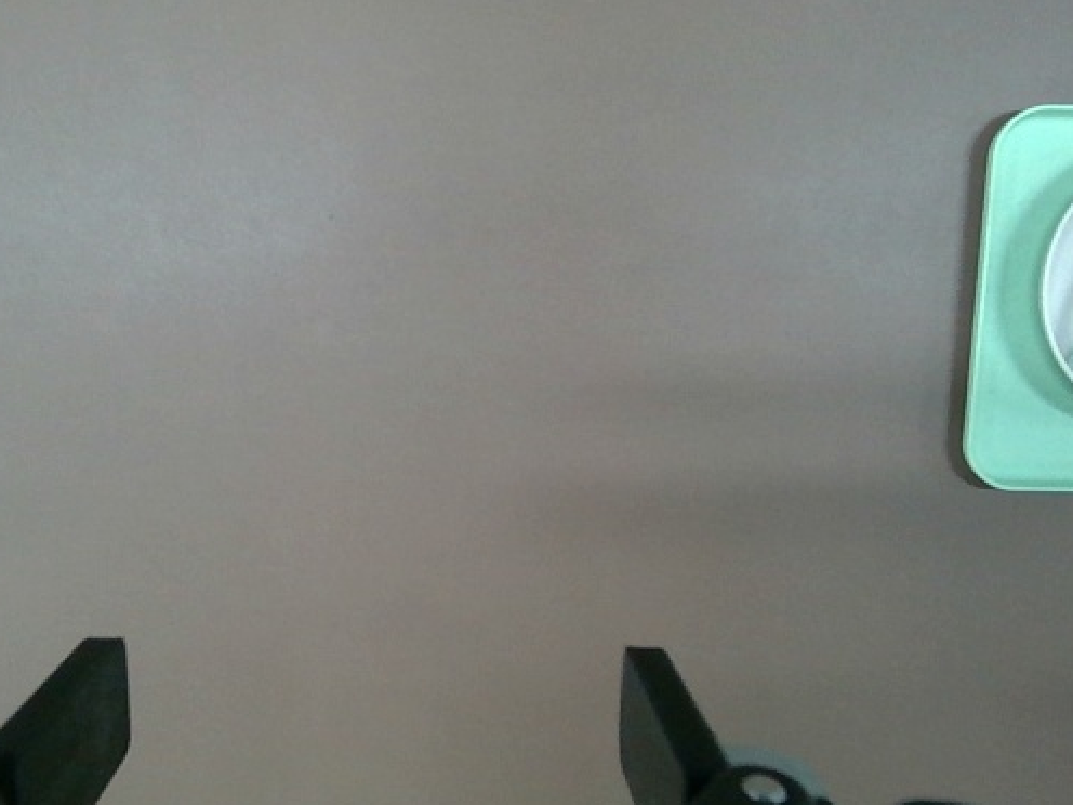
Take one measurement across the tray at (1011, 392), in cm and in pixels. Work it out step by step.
True size: about 26.7 cm
Edges: (1038, 107), (1038, 490)
Size in the image = 490 - 107 = 383 px
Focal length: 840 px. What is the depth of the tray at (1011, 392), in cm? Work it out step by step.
Depth = focal length * true size / size in the image = 840 * 26.7 / 383 = 58.6 cm
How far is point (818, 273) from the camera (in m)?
0.589
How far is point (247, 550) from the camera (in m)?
0.619
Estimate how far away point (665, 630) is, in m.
0.616
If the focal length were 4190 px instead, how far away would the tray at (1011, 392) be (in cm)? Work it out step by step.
Depth = focal length * true size / size in the image = 4190 * 26.7 / 383 = 292.1 cm
